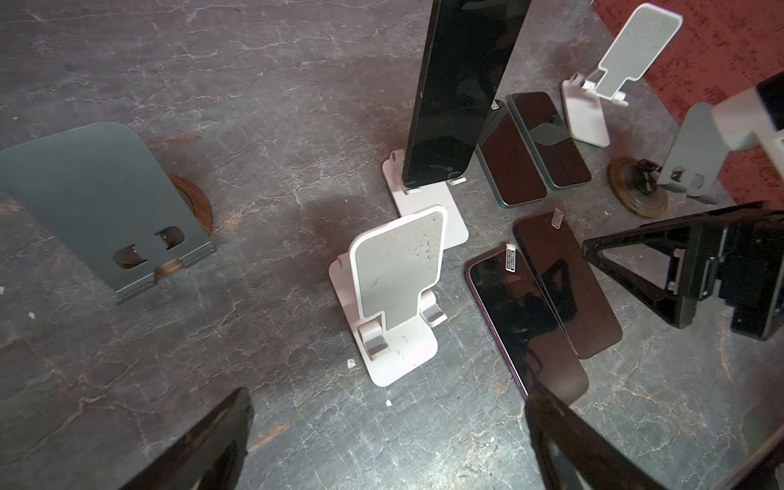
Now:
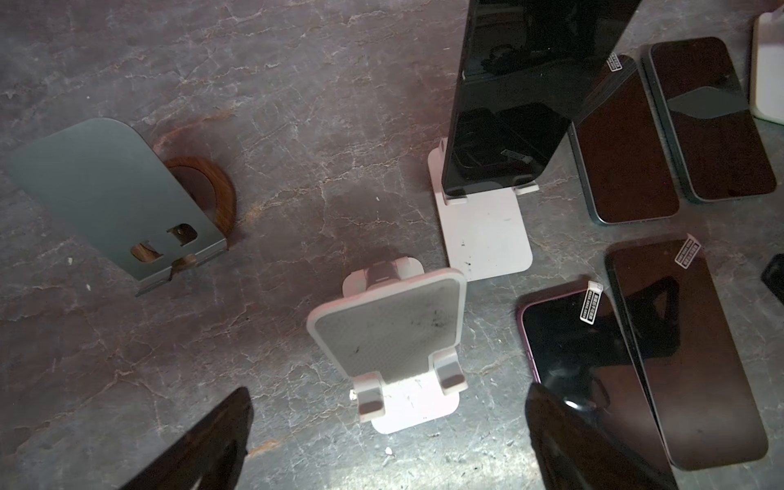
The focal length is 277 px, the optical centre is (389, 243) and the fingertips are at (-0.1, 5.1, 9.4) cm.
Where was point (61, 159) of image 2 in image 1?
[58, 160]
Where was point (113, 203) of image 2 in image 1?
[104, 205]
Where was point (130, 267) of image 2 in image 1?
[110, 276]
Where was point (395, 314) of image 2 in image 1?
[404, 243]
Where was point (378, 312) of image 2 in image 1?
[394, 241]
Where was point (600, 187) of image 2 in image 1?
[500, 181]
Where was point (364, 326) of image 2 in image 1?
[383, 255]
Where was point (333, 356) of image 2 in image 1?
[359, 289]
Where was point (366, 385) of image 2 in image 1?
[373, 329]
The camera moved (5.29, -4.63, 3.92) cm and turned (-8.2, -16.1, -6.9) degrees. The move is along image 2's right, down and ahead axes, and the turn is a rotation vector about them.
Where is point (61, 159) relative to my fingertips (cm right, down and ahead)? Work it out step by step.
Same point in image 1: (58, 160)
Lens distortion: small
Without the rotation = (58, 160) rotated by (8.2, 16.1, 6.9) degrees = (202, 111)
Shift in x = 202 - 61 = 141 px
Pixels from centre = 202 - 389 = -187 px
Depth = (focal length × move right - pixels from centre × move ahead) / shift = (277 × 5.29 - (-187) × 3.92) / 141 = (1465.33 - (-733.04)) / 141 = 2198.37 / 141 = 15.6 cm
Right of the camera ≈ -18.6 cm
Down from the camera ≈ -4.4 cm
From the fingertips = (right, down, depth) - fingertips = (-18.6, -4.4, 15.6) - (-0.1, 5.1, 9.4) = (-18.5, -9.5, 6.2) cm
If I closed now, would that point be between the fingertips? no
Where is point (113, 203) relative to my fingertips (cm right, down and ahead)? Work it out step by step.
Same point in image 1: (104, 205)
Lens distortion: small
Without the rotation = (104, 205) rotated by (8.2, 16.1, 6.9) degrees = (232, 151)
Shift in x = 232 - 113 = 119 px
Pixels from centre = 232 - 389 = -157 px
Depth = (focal length × move right - pixels from centre × move ahead) / shift = (277 × 5.29 - (-157) × 3.92) / 119 = (1465.33 - (-615.44)) / 119 = 2080.77 / 119 = 17.5 cm
Right of the camera ≈ -17.5 cm
Down from the camera ≈ -2.3 cm
From the fingertips = (right, down, depth) - fingertips = (-17.5, -2.3, 17.5) - (-0.1, 5.1, 9.4) = (-17.4, -7.4, 8.1) cm
If I closed now, would that point be between the fingertips? no
